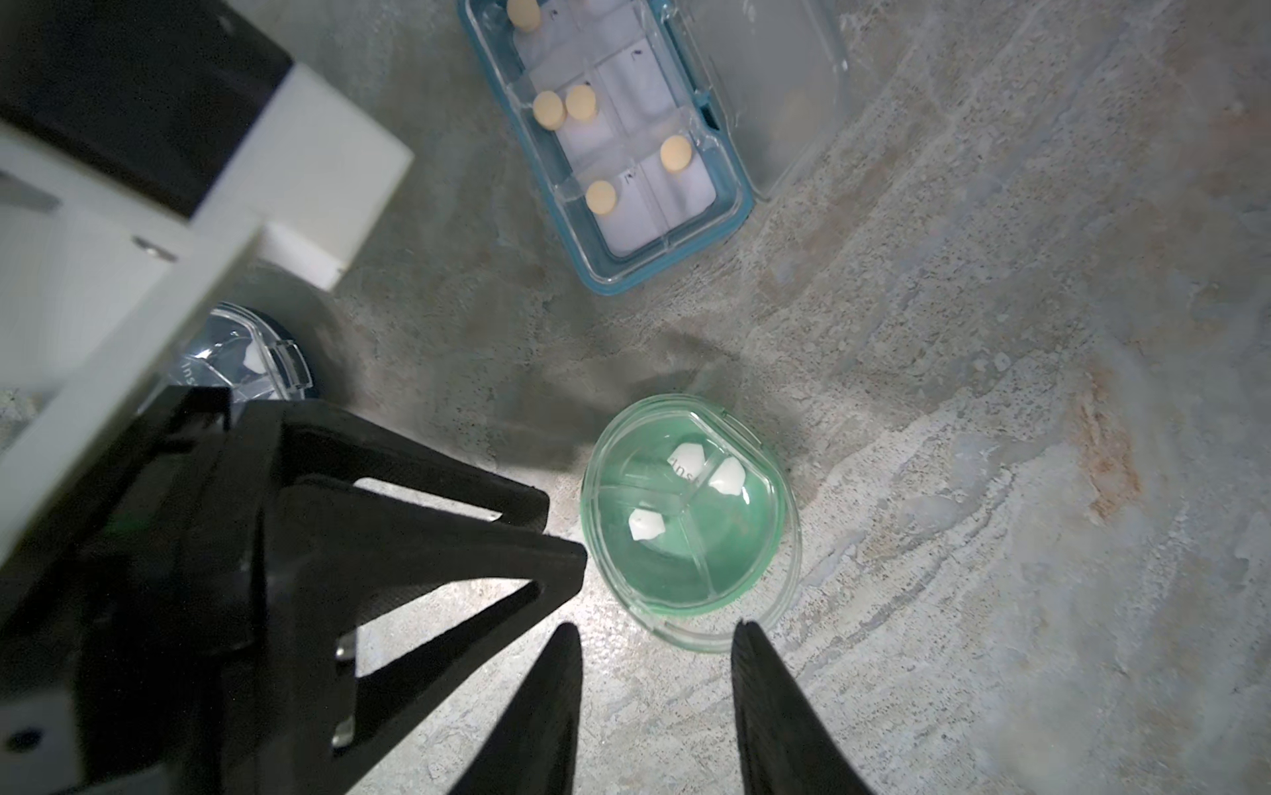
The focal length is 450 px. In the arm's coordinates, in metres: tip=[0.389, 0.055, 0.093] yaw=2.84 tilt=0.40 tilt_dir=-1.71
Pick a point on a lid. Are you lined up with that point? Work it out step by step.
Lid: at (690, 517)
Going straight down, the gripper lands at: (661, 518)
Error right in the image: about 0.011 m
Error up in the image: about 0.000 m
Image right, in the arm's axes = (cos(yaw), sin(yaw)) = (cos(2.84), sin(2.84)) = (-0.955, 0.297)
Image up, in the arm's axes = (-sin(yaw), cos(yaw)) = (-0.297, -0.955)
Move = error right * image right + error up * image up = 0.011 * (-0.955, 0.297) + 0.000 * (-0.297, -0.955) = (-0.011, 0.003) m
New position = tip + move = (0.389, 0.055) + (-0.011, 0.003) = (0.378, 0.058) m
Length of the move = sqrt((-0.011)^2 + 0.003^2) = 0.011 m
Lined up (within 0.02 m)? 0.011 < 0.02, so yes
